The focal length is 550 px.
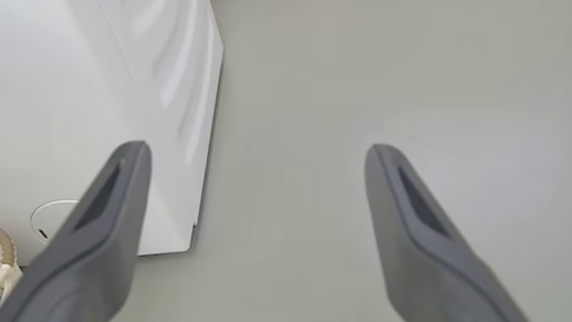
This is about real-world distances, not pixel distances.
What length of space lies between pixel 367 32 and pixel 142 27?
44.7 centimetres

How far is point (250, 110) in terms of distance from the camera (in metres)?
0.80

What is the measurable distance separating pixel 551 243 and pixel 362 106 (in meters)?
0.29

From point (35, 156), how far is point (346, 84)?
44.6 centimetres

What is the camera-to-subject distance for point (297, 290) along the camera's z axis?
584 millimetres

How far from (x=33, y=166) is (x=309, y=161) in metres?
0.33

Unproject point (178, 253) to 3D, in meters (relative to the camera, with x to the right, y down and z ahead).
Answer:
(-0.123, 0.104, 0.641)

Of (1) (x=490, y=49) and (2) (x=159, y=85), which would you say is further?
(1) (x=490, y=49)

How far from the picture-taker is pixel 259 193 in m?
0.68

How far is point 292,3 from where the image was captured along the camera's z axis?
3.239ft

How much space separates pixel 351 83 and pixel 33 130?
0.46 meters

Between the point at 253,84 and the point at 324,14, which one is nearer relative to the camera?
the point at 253,84

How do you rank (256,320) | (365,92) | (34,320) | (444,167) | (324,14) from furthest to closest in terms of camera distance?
1. (324,14)
2. (365,92)
3. (444,167)
4. (256,320)
5. (34,320)

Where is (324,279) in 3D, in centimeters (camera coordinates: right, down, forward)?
(3.8, 11.7, 58.7)

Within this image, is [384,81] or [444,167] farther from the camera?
[384,81]

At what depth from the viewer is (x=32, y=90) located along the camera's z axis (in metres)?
0.44

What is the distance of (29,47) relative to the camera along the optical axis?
0.41 meters

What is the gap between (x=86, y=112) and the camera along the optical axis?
1.520ft

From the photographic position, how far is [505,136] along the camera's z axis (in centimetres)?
67.2

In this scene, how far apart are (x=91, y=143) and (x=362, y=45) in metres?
0.50

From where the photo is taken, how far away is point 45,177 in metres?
0.52

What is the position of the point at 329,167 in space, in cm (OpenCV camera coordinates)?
(5.2, 0.7, 69.1)

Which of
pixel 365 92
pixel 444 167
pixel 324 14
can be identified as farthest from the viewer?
pixel 324 14
